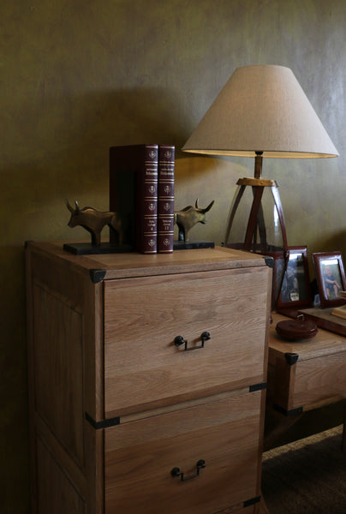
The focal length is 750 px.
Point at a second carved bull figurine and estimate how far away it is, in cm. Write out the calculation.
Location: (94, 221)
Edges: (66, 205), (122, 231)
Size in pixels = sqrt((122 - 66)^2 + (231 - 205)^2) = 62 px
True size ≈ 16.0 cm
Distance = focal length * true size / size in pixels = 750 * 16.0 / 62 = 193.5 cm
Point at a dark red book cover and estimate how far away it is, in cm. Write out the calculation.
Location: (135, 194)
Edges: (130, 145), (142, 253)
Size in pixels = sqrt((142 - 130)^2 + (253 - 145)^2) = 109 px
True size ≈ 28.2 cm
Distance = focal length * true size / size in pixels = 750 * 28.2 / 109 = 194.0 cm
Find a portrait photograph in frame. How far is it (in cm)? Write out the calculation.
Location: (295, 281)
Edges: (292, 308), (300, 246)
Size in pixels = sqrt((300 - 292)^2 + (308 - 246)^2) = 63 px
True size ≈ 21.2 cm
Distance = focal length * true size / size in pixels = 750 * 21.2 / 63 = 252.4 cm
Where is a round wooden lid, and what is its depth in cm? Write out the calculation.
Location: (297, 329)
Edges: (275, 328), (318, 329)
Size in pixels = sqrt((318 - 275)^2 + (329 - 328)^2) = 43 px
True size ≈ 12.3 cm
Distance = focal length * true size / size in pixels = 750 * 12.3 / 43 = 214.5 cm
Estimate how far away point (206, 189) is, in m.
2.500
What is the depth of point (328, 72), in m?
2.734
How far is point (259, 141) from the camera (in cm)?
209.7
